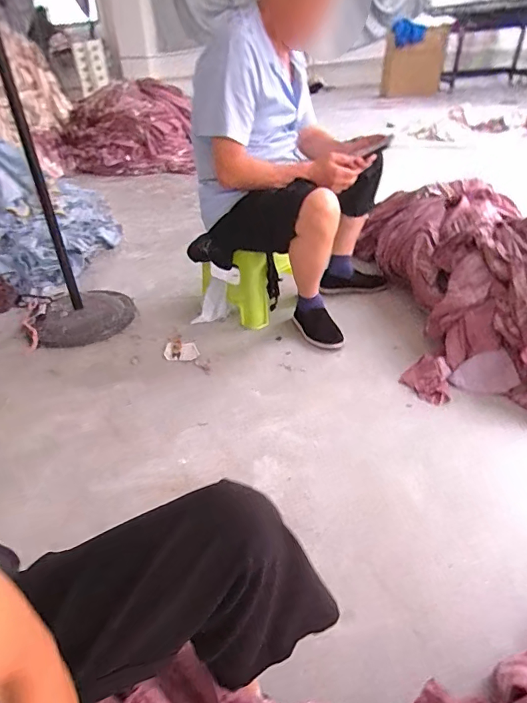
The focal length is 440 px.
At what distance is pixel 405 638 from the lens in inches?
26.39

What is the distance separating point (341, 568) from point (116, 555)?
0.540 m

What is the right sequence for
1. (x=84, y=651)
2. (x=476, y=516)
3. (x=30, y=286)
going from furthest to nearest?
(x=30, y=286), (x=476, y=516), (x=84, y=651)

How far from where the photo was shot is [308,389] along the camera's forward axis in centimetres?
123.1

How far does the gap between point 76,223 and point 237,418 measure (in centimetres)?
155.4

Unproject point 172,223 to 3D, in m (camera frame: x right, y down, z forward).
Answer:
(-0.519, -0.694, 2.543)

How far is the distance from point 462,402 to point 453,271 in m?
0.486

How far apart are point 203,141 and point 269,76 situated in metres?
0.241

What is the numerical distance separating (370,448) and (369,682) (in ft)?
1.633

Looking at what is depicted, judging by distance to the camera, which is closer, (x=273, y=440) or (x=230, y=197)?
(x=273, y=440)

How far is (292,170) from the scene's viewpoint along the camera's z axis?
1278 mm

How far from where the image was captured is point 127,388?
50.42 inches

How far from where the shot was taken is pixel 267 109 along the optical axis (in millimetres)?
1310

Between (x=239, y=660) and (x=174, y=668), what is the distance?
0.367 ft

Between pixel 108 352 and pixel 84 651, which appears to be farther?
pixel 108 352

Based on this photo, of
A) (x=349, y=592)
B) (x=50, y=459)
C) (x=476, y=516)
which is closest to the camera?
(x=349, y=592)

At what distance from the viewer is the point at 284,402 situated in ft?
3.927

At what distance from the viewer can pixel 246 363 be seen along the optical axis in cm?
136.9

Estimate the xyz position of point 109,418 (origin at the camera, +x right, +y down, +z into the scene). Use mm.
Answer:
(-418, 184, 1137)

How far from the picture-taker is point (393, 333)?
1.461 metres

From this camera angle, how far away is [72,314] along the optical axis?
61.42 inches

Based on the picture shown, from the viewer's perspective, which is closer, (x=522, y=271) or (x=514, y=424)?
(x=514, y=424)

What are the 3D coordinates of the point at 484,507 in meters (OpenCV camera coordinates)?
(0.455, 0.328, 0.908)
